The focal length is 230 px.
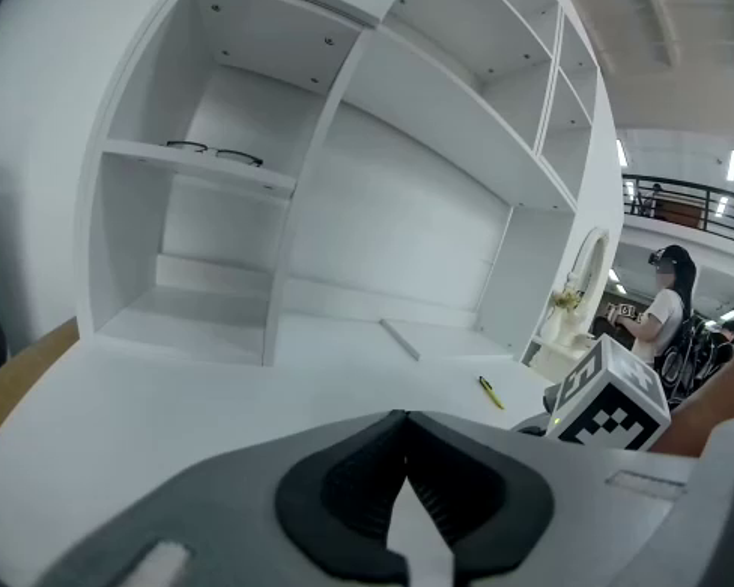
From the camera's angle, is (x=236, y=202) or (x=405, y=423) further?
(x=236, y=202)

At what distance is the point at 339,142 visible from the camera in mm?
477

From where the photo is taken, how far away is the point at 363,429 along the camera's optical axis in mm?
84

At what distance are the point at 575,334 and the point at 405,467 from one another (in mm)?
1587

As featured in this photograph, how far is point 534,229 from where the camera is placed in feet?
2.046

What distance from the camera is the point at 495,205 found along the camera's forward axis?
2.238 ft

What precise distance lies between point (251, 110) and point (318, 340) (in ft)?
1.649

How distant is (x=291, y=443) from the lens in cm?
7.1

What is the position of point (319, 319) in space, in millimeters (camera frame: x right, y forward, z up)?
(-116, 552, -63)

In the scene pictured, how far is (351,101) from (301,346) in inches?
21.06

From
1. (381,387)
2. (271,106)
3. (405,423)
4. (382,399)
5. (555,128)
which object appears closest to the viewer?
(405,423)

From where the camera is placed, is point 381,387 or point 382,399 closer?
point 382,399

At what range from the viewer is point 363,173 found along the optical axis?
519mm

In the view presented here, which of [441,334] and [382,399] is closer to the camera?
[382,399]

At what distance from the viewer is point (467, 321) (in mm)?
777

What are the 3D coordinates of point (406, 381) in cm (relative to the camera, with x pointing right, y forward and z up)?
(6.8, 38.2, -15.7)

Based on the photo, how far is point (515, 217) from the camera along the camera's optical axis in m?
0.695

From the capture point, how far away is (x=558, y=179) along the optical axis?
42.3 centimetres

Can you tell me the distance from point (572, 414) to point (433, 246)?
0.599 metres

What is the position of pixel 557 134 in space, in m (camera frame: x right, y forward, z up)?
(0.637, 0.533, 0.571)

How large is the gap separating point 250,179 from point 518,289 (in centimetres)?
77.3

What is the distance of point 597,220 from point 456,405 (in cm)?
176.5

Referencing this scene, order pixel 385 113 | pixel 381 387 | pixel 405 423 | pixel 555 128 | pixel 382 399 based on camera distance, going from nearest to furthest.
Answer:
pixel 405 423, pixel 382 399, pixel 381 387, pixel 385 113, pixel 555 128
